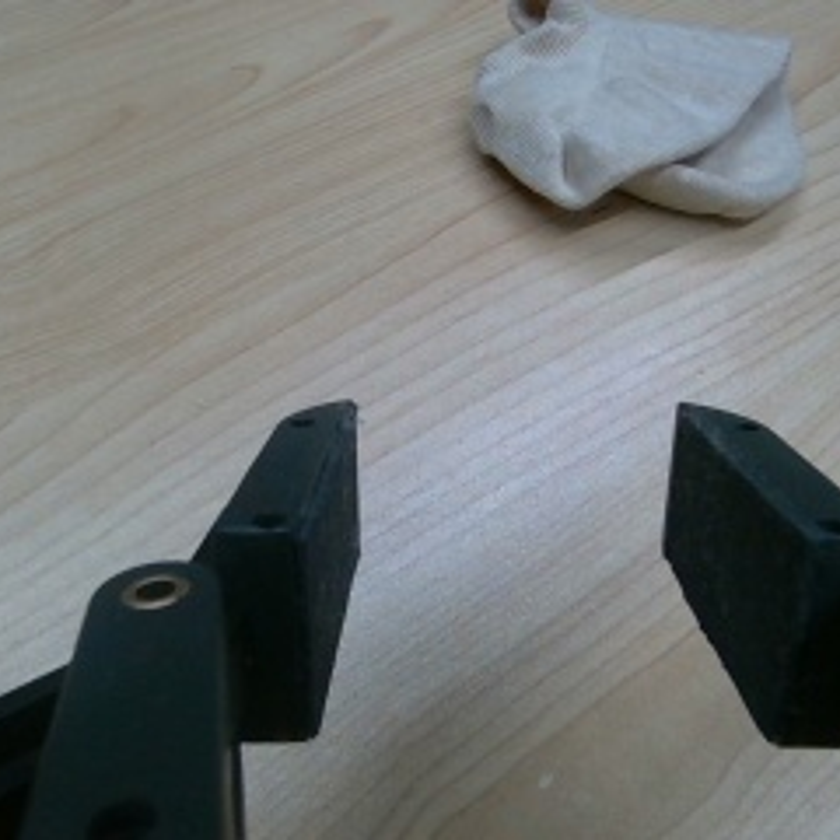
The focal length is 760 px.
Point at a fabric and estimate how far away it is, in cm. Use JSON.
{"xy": [628, 103], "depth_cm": 20.1}
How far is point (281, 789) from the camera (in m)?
0.128
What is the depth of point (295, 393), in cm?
17.3
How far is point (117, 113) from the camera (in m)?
0.230
